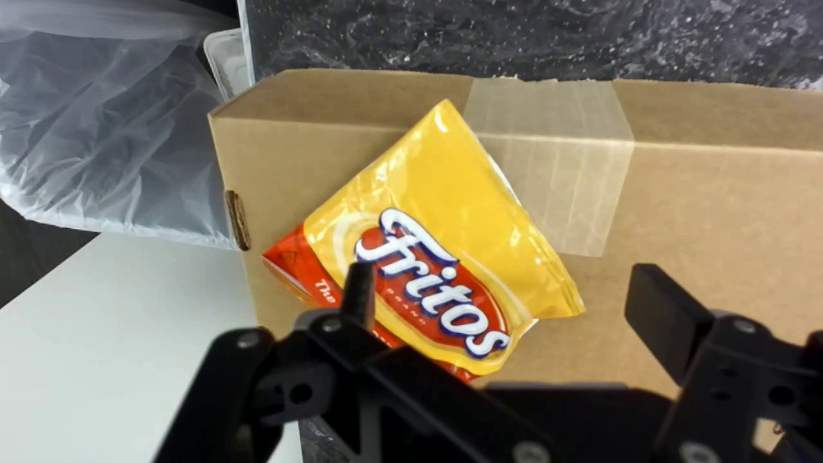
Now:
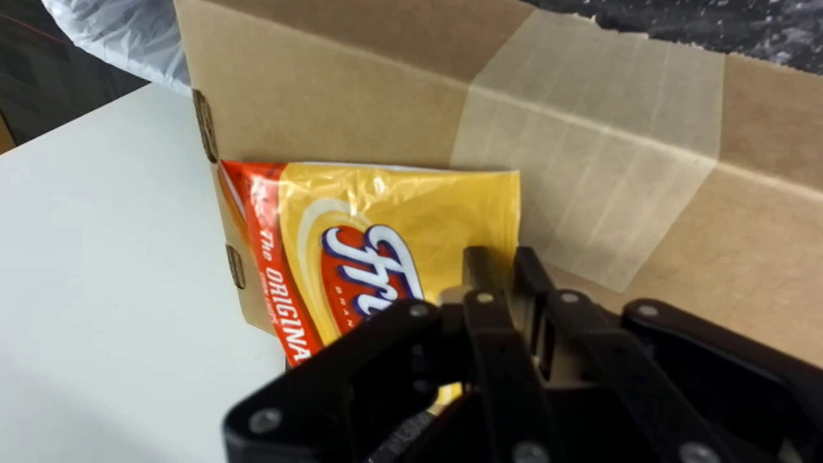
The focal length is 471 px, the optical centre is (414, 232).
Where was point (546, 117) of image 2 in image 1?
[517, 141]
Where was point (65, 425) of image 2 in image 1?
out of view
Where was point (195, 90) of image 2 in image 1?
[229, 191]
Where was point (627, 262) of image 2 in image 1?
[598, 231]
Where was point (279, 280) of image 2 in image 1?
hidden
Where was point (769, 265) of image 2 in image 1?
[689, 202]
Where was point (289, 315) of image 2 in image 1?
hidden
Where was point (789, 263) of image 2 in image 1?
[701, 198]
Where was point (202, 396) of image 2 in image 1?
out of view
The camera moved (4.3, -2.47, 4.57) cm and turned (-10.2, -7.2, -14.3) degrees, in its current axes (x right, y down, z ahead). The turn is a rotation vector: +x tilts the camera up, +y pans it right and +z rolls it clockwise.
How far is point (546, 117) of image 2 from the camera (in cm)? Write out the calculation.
In image 1: (517, 141)
Lens distortion: small
Corrected for the turn = (517, 141) rotated by (10.2, 7.2, 14.3) degrees = (620, 84)
Shift in x = 620 − 546 = 74 px
Pixels from centre = 620 − 414 = 206 px
Depth = (focal length × move right − pixels from centre × move ahead) / shift = (471 × 4.3 − 206 × 4.57) / 74 = (2025.3 − 941.42) / 74 = 1083.88 / 74 = 14.6 cm
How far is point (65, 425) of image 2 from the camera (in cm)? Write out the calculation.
In image 1: out of view, so can't triangulate
Depth by eye ≈ 50.3 cm
